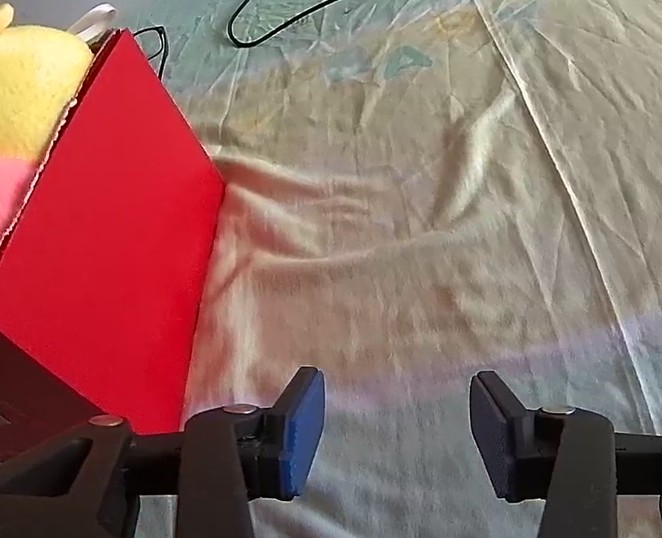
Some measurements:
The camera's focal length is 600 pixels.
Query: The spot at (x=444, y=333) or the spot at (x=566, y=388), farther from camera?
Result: The spot at (x=444, y=333)
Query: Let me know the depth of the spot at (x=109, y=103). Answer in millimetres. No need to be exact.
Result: 284 mm
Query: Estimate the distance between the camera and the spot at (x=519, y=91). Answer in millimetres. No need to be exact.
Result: 339 mm
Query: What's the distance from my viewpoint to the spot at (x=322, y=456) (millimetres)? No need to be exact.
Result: 250 mm
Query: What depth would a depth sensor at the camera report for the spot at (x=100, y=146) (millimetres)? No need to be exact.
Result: 272 mm
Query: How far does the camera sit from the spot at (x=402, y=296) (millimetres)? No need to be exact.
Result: 285 mm
